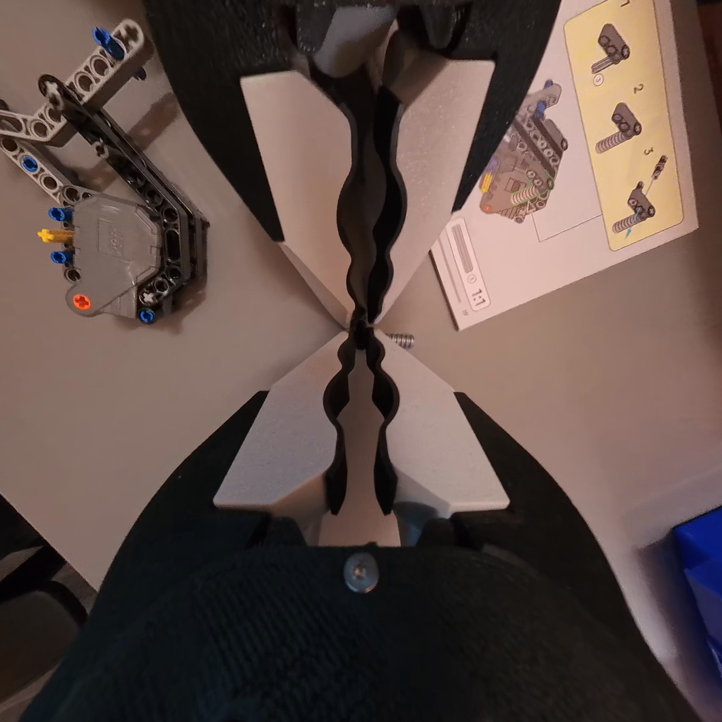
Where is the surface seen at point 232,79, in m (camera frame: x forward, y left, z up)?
(0.067, 0.028, 0.062)

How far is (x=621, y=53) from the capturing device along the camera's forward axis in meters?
0.134

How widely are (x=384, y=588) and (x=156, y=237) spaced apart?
5.61 inches

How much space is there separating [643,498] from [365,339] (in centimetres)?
20.9

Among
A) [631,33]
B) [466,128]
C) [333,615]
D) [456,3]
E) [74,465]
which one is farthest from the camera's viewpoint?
[74,465]

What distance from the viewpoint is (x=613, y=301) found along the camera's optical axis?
0.162 meters

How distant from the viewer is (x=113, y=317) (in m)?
0.159

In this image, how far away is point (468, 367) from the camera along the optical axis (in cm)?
17.0

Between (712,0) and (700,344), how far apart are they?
15.3 cm

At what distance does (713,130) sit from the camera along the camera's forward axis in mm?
142

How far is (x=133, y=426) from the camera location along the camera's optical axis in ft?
0.571

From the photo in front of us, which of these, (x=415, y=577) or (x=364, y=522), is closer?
(x=415, y=577)

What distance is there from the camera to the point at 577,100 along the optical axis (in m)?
0.138

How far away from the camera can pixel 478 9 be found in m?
0.069

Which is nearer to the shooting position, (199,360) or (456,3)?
(456,3)

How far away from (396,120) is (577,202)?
11.9 cm

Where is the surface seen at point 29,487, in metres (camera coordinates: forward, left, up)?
(0.181, 0.198, -0.076)
